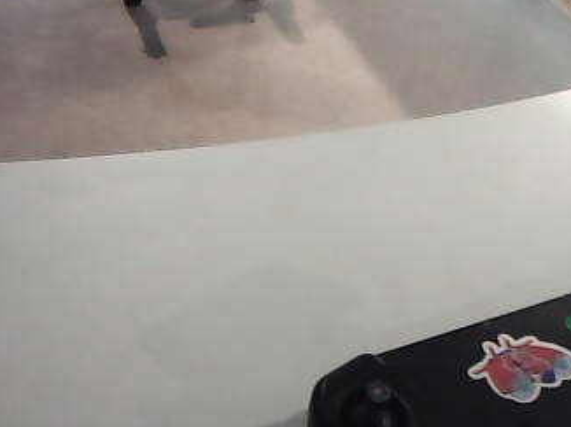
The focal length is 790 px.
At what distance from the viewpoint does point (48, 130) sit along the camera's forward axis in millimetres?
1560

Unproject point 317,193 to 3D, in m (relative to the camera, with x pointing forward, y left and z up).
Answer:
(0.453, -0.018, 0.011)

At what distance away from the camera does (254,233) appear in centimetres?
42.8

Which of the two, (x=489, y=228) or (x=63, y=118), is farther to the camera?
(x=63, y=118)

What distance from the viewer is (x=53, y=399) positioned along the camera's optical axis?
0.353m

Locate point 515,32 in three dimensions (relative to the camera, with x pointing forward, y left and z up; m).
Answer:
(1.945, -0.579, 0.460)

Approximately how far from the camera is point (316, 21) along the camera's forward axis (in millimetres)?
1907

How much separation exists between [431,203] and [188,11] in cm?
154.8

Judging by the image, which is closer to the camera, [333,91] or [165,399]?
[165,399]

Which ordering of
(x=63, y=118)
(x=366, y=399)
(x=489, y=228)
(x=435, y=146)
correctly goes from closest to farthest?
(x=366, y=399), (x=489, y=228), (x=435, y=146), (x=63, y=118)

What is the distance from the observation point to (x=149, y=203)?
1.434ft

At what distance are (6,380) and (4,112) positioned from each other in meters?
1.324

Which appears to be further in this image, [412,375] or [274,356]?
[274,356]

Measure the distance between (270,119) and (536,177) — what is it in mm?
1174

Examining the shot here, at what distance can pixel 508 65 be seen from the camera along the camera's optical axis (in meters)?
1.835

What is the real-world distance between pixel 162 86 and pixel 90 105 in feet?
0.490

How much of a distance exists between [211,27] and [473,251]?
5.000 feet

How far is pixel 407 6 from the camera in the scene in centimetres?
199.8

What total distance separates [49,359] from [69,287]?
4.0 cm

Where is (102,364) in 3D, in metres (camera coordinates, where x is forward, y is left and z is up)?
(0.366, 0.079, -0.066)

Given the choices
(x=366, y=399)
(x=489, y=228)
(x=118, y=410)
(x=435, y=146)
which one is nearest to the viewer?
(x=366, y=399)

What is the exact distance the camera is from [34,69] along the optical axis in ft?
5.560

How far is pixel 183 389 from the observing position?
35.9 centimetres
